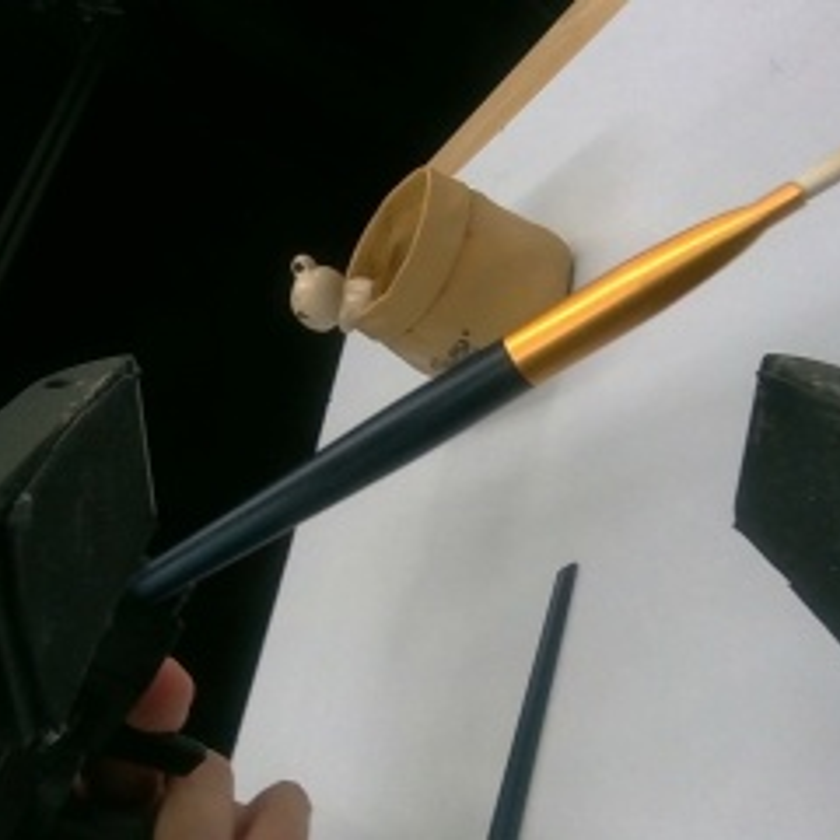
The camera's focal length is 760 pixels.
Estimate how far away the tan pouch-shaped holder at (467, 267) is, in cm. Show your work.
Physical span ~ 7.4 cm
Edge pixels: (403, 358), (500, 208)
Span in pixels = sqrt((500 - 403)**2 + (358 - 208)**2) = 179 px
Depth = focal length * physical span / span in pixels = 760 * 7.4 / 179 = 31.4 cm
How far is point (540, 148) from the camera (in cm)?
40.3
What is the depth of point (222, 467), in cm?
122.0
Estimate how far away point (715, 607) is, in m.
0.199
